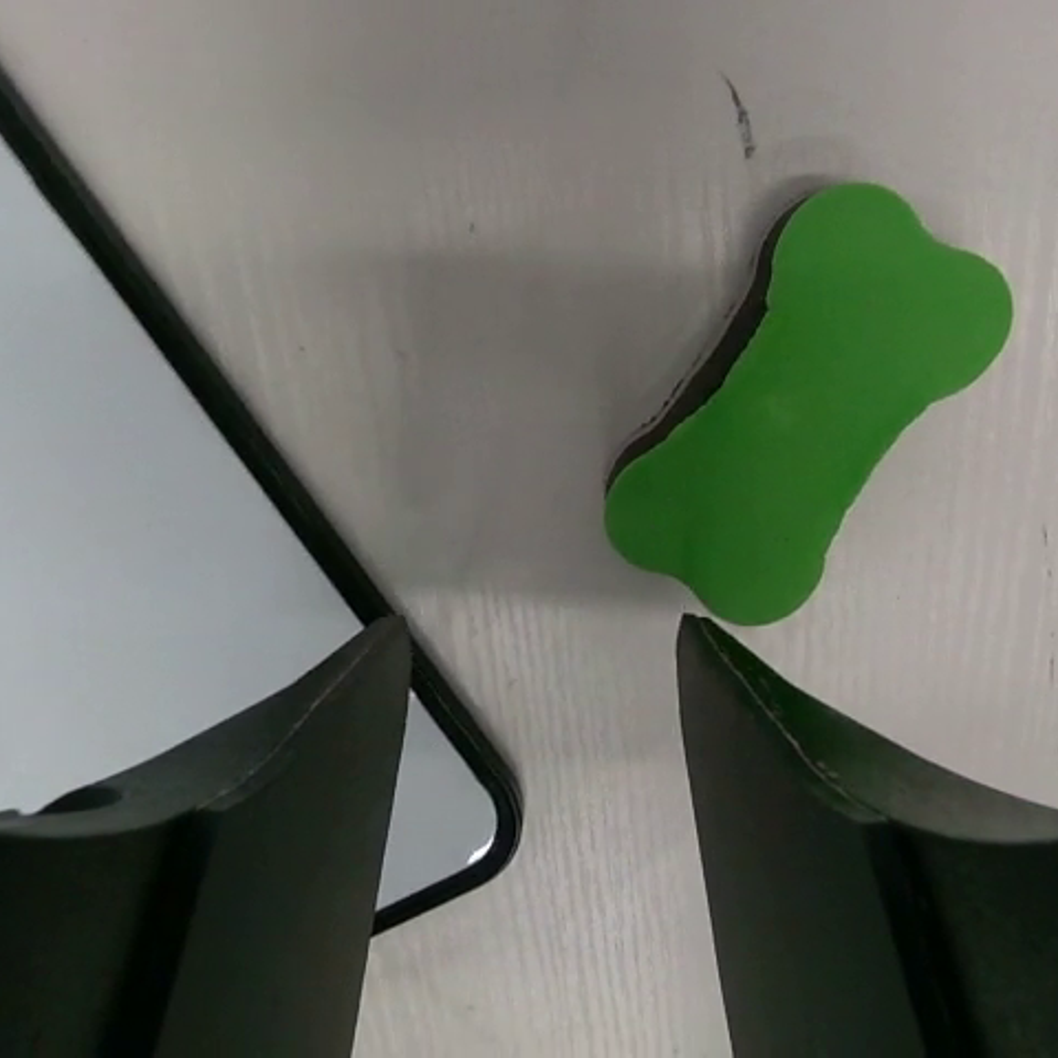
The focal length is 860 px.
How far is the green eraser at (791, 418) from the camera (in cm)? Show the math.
Physical size ≈ 6.9 cm
Edge pixels: (676, 576), (926, 235)
Size in the image = sqrt((926 - 676)^2 + (576 - 235)^2) = 423 px
Depth = focal length * physical size / size in the image = 860 * 6.9 / 423 = 14.0 cm
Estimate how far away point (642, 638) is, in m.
0.175
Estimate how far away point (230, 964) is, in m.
0.070
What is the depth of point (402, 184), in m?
0.148
